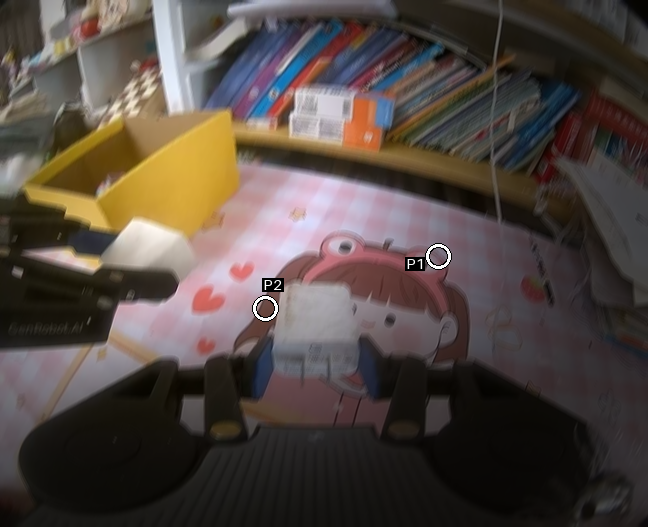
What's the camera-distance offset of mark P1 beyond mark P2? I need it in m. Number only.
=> 0.049
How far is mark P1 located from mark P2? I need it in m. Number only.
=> 0.200
